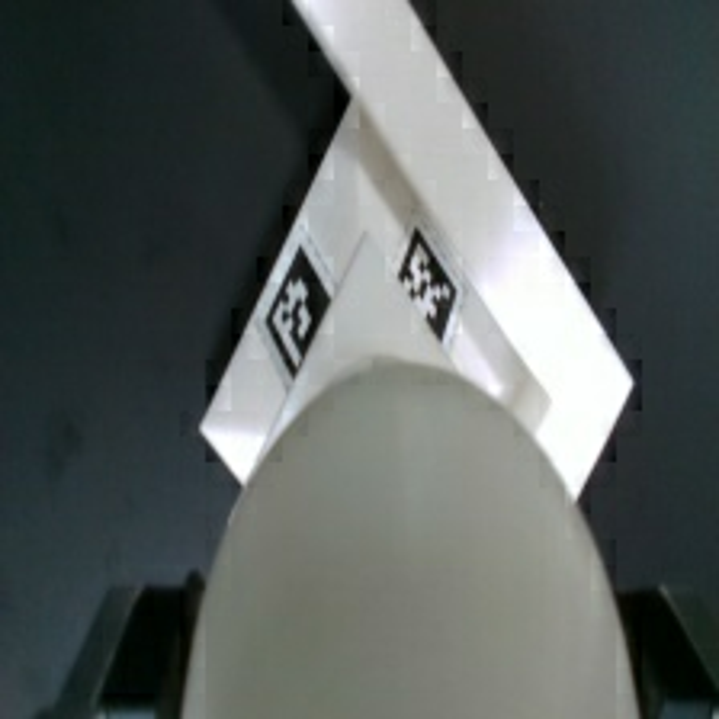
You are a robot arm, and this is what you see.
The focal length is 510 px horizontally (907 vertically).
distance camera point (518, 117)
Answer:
186 millimeters
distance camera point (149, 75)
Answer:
177 millimeters
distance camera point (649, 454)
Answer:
205 millimeters
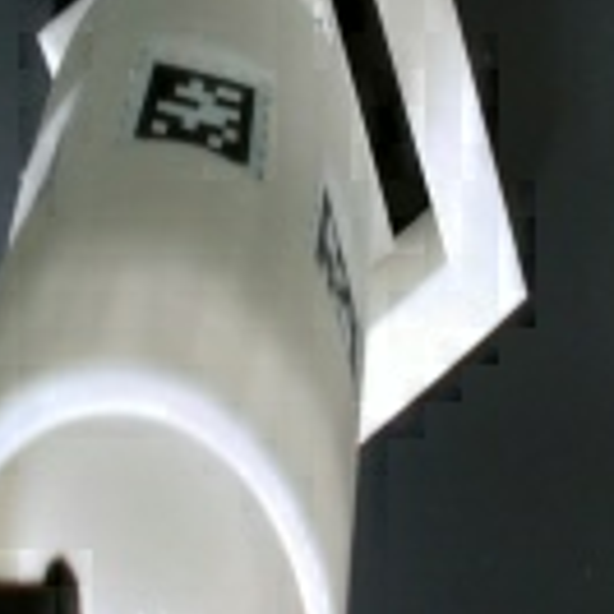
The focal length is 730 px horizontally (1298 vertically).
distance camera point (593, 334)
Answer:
268 millimeters
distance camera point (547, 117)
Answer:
249 millimeters
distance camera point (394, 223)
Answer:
256 millimeters
